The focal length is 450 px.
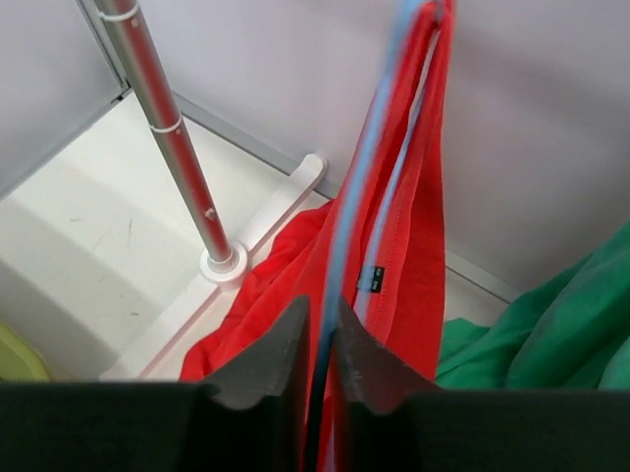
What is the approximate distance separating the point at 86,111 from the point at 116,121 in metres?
0.080

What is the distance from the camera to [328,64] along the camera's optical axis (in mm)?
447

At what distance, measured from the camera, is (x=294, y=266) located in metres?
0.465

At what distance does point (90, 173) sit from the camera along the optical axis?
0.605m

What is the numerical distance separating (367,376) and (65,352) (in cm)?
50.4

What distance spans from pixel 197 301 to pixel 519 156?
1.170ft

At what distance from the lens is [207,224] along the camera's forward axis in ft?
1.359

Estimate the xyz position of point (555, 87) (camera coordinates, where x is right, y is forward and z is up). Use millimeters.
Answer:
(175, 325, 108)

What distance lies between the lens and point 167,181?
1.958ft

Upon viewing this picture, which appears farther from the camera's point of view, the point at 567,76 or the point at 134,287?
the point at 134,287

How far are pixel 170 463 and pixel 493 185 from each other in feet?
1.456

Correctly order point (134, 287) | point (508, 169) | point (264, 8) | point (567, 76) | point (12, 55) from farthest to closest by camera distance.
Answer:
point (12, 55) > point (134, 287) > point (264, 8) > point (508, 169) > point (567, 76)

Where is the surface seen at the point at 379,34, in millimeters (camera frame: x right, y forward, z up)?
(55, 386, 171)

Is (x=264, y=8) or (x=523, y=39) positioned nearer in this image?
(x=523, y=39)

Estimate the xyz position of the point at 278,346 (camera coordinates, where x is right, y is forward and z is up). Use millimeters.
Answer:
(-8, 98, -25)

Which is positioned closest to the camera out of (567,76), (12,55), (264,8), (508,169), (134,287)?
(567,76)

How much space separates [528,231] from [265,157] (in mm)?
346

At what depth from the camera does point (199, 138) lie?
0.634 m

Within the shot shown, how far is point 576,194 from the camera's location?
38.1 cm

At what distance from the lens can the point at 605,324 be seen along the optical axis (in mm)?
269

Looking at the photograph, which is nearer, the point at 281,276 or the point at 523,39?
the point at 523,39

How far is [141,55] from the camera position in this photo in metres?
0.252

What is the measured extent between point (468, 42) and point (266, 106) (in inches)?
11.19
